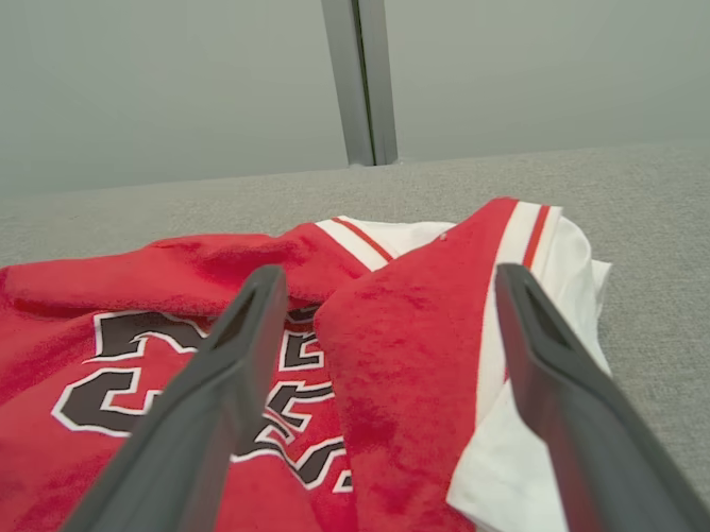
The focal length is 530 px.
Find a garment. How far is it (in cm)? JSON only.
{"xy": [10, 371], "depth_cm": 25.1}
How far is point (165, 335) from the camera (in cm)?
26.1
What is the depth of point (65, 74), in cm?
70.9
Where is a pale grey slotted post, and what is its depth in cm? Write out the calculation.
Position in the image: (373, 121)
Edge pixels: (324, 13), (383, 6)
Apparent span = sqrt((383 - 324)^2 + (13 - 6)^2) = 59 px
Real span ≈ 7.3 cm
Depth = focal length * real span / apparent span = 530 * 7.3 / 59 = 65.6 cm
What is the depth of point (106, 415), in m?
0.216
